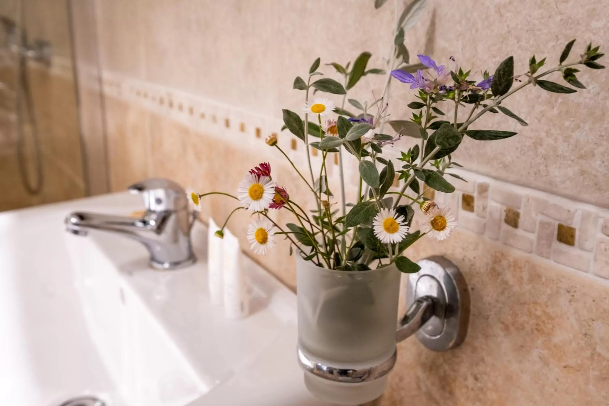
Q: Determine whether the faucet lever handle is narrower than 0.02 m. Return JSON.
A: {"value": false}
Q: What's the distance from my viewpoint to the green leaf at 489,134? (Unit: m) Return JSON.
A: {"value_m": 0.443}
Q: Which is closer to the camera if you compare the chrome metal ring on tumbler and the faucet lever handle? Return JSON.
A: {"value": "chrome metal ring on tumbler"}
